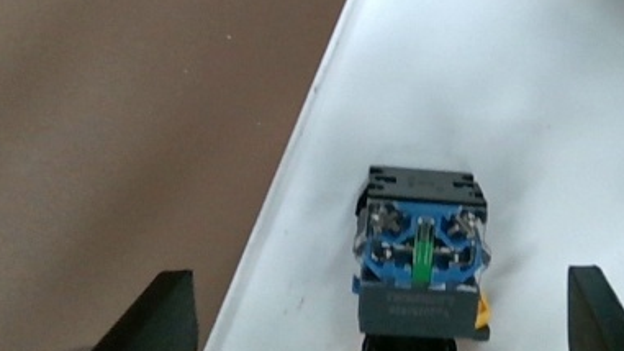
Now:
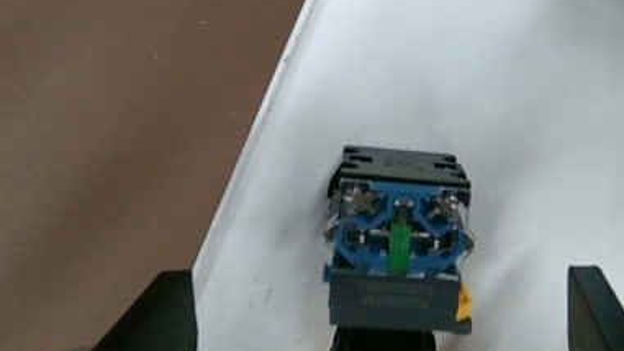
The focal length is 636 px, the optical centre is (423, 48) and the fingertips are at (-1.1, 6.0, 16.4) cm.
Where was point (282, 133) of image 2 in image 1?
[313, 155]
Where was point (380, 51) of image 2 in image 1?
[402, 78]
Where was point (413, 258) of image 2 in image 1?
[435, 271]
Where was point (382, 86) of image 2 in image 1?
[404, 110]
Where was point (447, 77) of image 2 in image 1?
[464, 101]
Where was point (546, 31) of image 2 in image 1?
[556, 57]
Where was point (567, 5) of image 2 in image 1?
[576, 32]
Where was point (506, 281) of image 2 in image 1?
[522, 289]
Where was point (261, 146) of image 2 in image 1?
[293, 167]
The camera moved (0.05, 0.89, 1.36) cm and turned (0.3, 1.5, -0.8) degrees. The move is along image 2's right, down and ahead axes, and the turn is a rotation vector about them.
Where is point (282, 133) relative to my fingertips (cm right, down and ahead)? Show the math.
Same point in image 1: (313, 155)
Lens distortion: small
With the camera's turn undone = (313, 155) rotated by (-0.3, -1.5, 0.8) degrees = (294, 157)
Parallax in y = 157 - 133 = 24 px
Pixels from centre = 157 - 48 = 109 px
Depth = (focal length · move down - pixels from centre · move ahead) / parallax = (636 · 0.89 - 109 · 1.36) / 24 = (566.04 - 148.24) / 24 = 417.8 / 24 = 17.4 cm
Right of the camera = (x - centre x) · depth / focal length = (282 - 423) · 17.4 / 636 = -3.9 cm
Down from the camera = (y - centre y) · depth / focal length = (133 - 48) · 17.4 / 636 = 2.3 cm
Offset = (right, down, depth) - fingertips = (-3.9, 2.3, 17.4) - (-1.1, 6.0, 16.4) = (-2.8, -3.7, 1.0) cm
Between the fingers? no
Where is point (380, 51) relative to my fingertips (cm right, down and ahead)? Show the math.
Same point in image 1: (402, 78)
Lens distortion: small
With the camera's turn undone = (402, 78) rotated by (-0.3, -1.5, 0.8) degrees = (385, 81)
Parallax in y = 81 - 51 = 30 px
Pixels from centre = 81 - 48 = 33 px
Depth = (focal length · move down - pixels from centre · move ahead) / parallax = (636 · 0.89 - 33 · 1.36) / 30 = (566.04 - 44.88) / 30 = 521.16 / 30 = 17.4 cm
Right of the camera = (x - centre x) · depth / focal length = (380 - 423) · 17.4 / 636 = -1.2 cm
Down from the camera = (y - centre y) · depth / focal length = (51 - 48) · 17.4 / 636 = 0.1 cm
Offset = (right, down, depth) - fingertips = (-1.2, 0.1, 17.4) - (-1.1, 6.0, 16.4) = (-0.1, -5.9, 1.0) cm
Between the fingers? no
